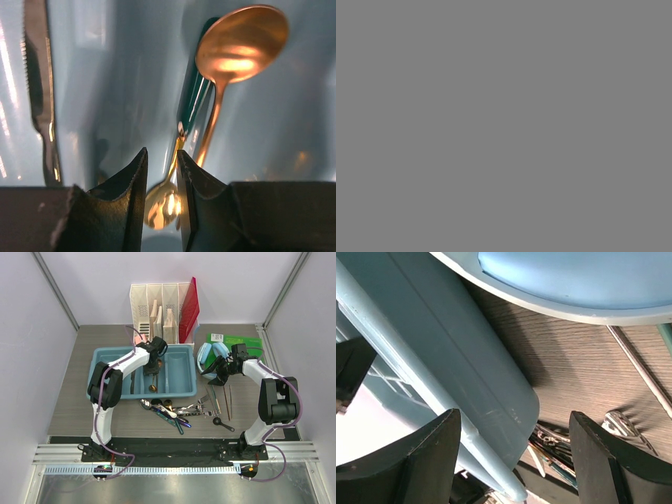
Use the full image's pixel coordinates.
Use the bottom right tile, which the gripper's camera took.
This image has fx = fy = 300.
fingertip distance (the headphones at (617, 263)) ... 8 centimetres
